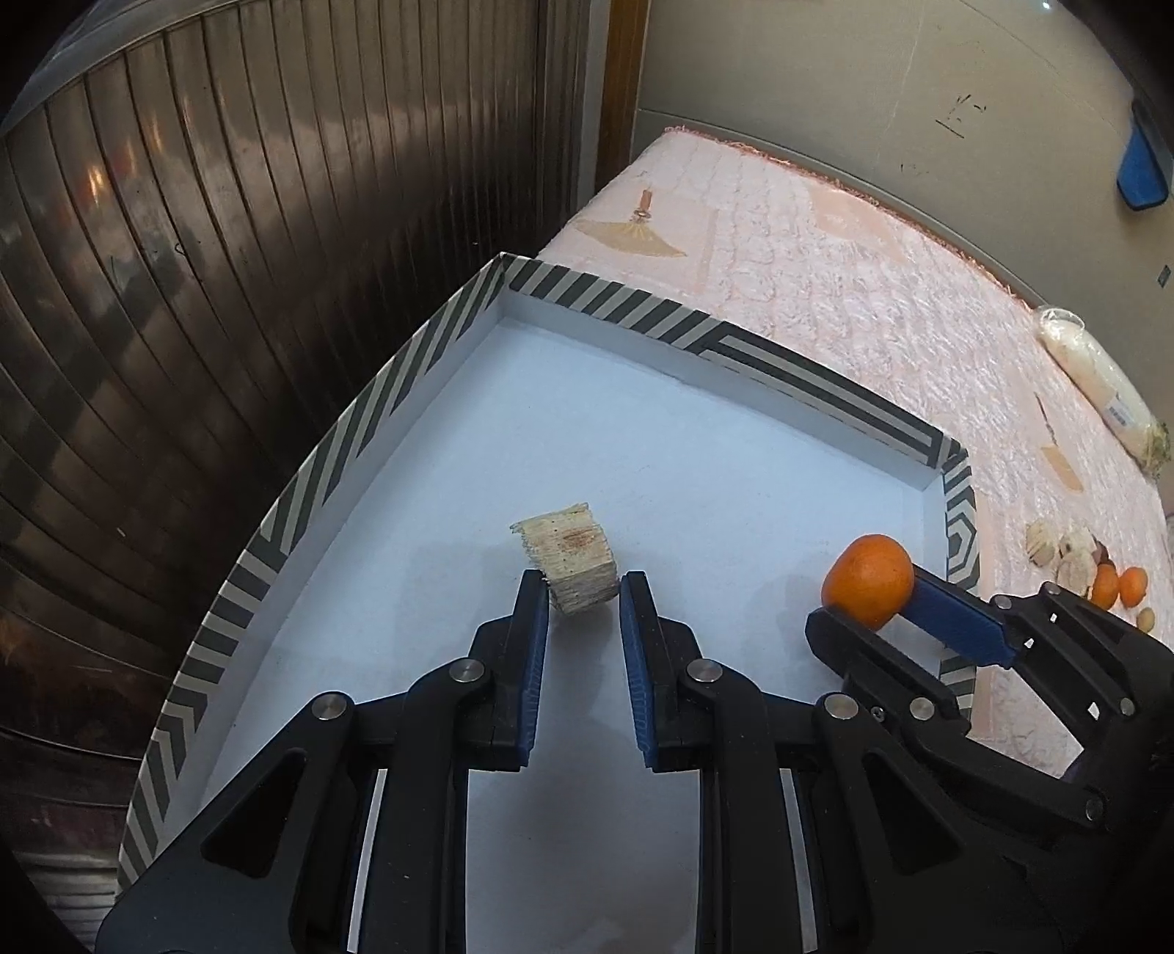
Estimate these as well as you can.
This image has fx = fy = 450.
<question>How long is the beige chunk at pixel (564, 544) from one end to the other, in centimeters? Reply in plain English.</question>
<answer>It's 2.8 cm long.</answer>
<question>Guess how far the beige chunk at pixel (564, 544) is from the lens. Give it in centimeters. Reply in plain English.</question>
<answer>Depth: 11.8 cm.</answer>
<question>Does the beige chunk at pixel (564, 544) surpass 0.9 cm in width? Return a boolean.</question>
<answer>true</answer>
